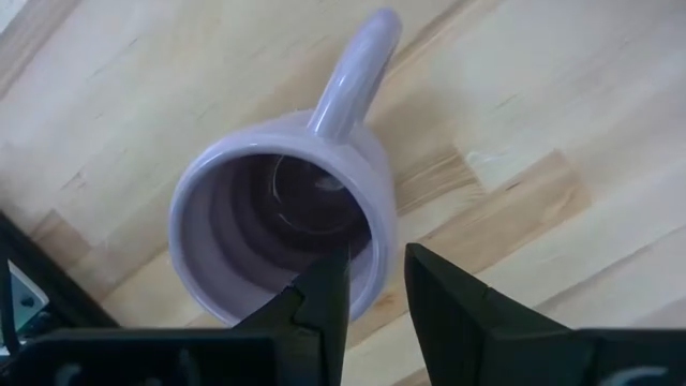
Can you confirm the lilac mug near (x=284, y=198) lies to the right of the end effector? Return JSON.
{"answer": false}
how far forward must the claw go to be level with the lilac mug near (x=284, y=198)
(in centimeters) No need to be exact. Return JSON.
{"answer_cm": 10}
